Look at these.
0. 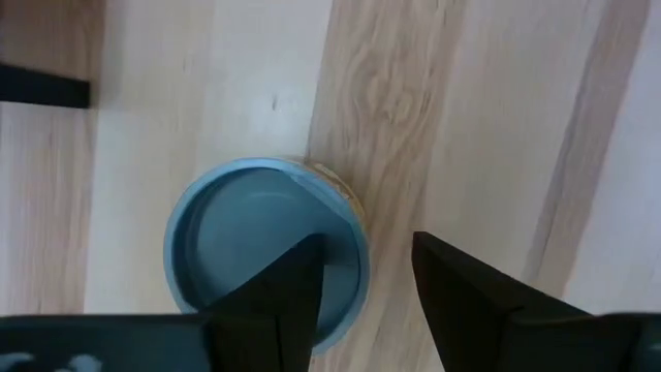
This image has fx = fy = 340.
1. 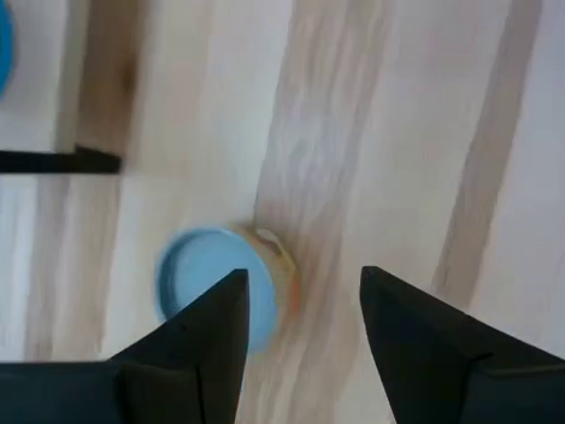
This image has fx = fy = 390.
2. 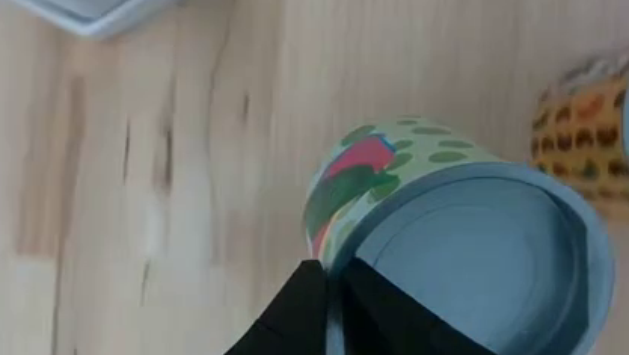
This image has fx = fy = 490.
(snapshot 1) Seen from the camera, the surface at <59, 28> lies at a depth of 0.182 meters.
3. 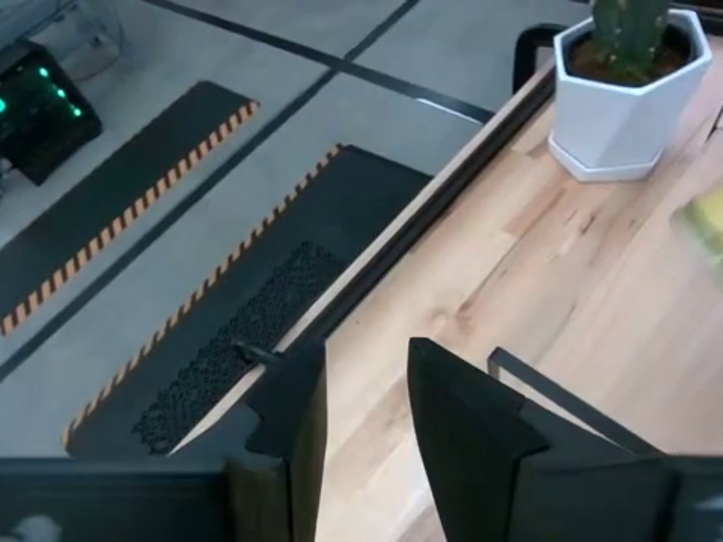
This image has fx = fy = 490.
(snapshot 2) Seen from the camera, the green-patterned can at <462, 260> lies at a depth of 0.118 meters.
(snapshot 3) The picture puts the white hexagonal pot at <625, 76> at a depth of 0.514 meters.
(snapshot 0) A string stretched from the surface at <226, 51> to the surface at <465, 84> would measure 0.090 meters.
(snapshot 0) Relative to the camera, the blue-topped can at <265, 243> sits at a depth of 0.111 meters.
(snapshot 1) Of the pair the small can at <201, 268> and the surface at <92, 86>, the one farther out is the surface at <92, 86>.
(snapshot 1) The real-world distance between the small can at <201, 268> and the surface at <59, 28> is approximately 0.134 meters.
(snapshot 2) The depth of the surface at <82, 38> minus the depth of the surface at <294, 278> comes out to 0.141 meters.
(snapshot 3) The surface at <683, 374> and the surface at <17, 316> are 2.284 meters apart.
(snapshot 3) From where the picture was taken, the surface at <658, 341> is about 0.444 meters away.
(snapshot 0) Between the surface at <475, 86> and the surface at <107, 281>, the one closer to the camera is the surface at <475, 86>.
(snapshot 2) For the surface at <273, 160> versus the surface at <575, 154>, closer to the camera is the surface at <575, 154>.
